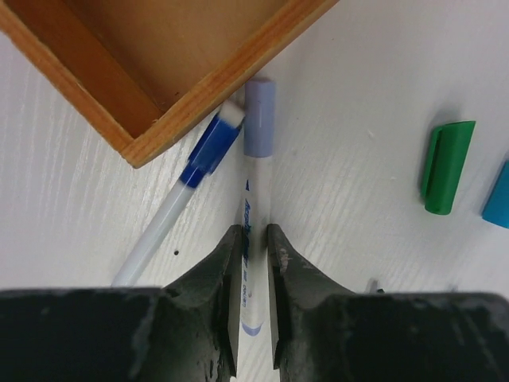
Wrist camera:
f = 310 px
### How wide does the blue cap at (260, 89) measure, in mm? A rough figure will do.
12 millimetres

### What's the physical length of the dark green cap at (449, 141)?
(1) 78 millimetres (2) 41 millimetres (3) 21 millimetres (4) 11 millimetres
(2)

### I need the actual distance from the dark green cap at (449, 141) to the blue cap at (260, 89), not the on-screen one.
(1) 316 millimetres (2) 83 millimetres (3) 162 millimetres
(2)

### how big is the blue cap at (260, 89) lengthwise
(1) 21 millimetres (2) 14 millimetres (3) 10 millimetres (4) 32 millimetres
(4)

